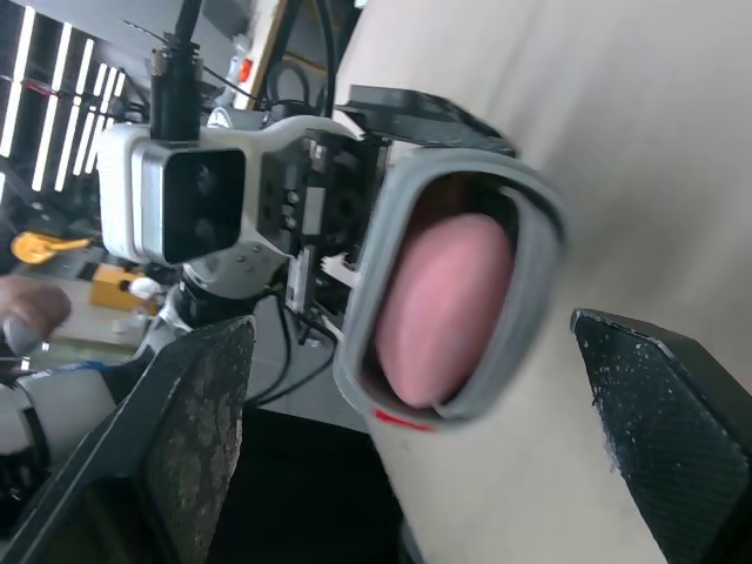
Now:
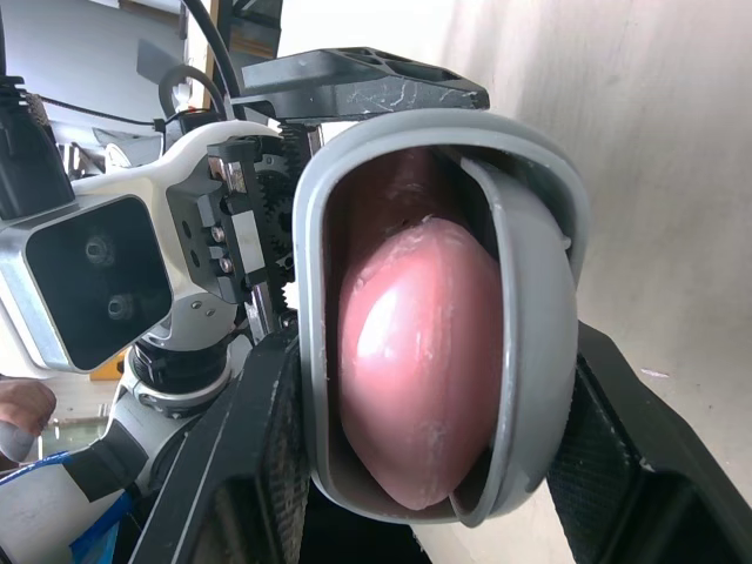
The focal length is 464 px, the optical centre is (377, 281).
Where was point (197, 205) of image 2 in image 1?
[286, 171]
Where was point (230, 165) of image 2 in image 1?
[319, 148]
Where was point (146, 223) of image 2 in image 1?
[242, 174]
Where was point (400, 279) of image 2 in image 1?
[440, 255]
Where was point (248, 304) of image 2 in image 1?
[294, 259]
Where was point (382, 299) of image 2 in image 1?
[427, 265]
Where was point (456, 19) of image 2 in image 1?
[515, 57]
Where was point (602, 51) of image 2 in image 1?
[625, 120]
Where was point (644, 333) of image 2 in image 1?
hidden
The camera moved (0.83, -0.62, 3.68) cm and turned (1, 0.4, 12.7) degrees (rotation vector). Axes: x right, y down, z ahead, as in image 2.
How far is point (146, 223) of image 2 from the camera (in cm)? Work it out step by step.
In image 1: (242, 174)
Lens distortion: small
Corrected for the turn = (242, 174) rotated by (-1, -0.4, -12.7) degrees = (220, 215)
Disparity in x = 220 - 146 = 74 px
Pixels from centre = 220 - 377 = -157 px
Depth = (focal length * move right - pixels from centre * move ahead) / disparity = (464 * 0.83 - (-157) * 3.68) / 74 = (385.12 - (-577.76)) / 74 = 962.88 / 74 = 13.0 cm
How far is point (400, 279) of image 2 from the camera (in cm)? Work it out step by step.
In image 1: (440, 255)
Lens distortion: small
Corrected for the turn = (440, 255) rotated by (-1, -0.4, -12.7) degrees = (430, 250)
Disparity in x = 430 - 400 = 30 px
Pixels from centre = 430 - 377 = 53 px
Depth = (focal length * move right - pixels from centre * move ahead) / disparity = (464 * 0.83 - 53 * 3.68) / 30 = (385.12 - 195.04) / 30 = 190.08 / 30 = 6.3 cm
